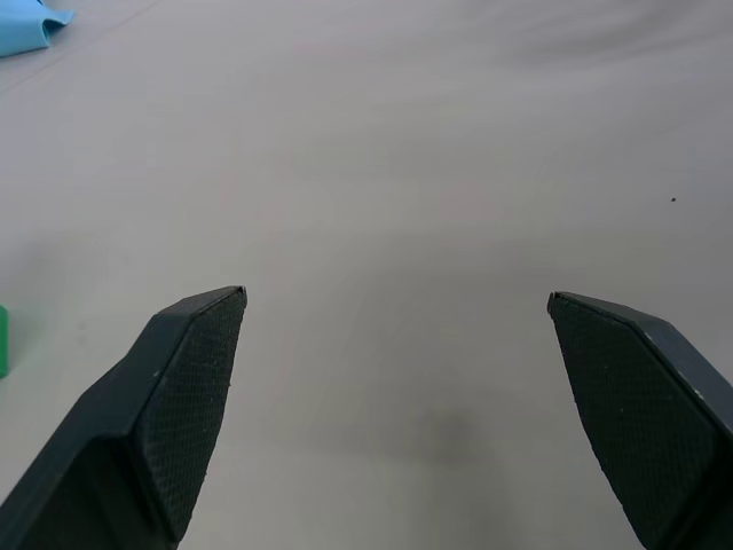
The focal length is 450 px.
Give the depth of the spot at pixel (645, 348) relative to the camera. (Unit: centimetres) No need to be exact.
7 cm

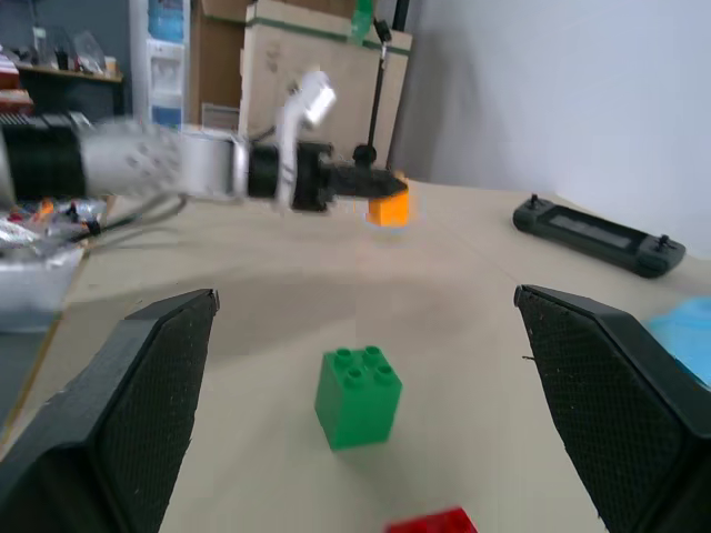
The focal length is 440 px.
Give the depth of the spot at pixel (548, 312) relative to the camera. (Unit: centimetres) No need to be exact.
9 cm

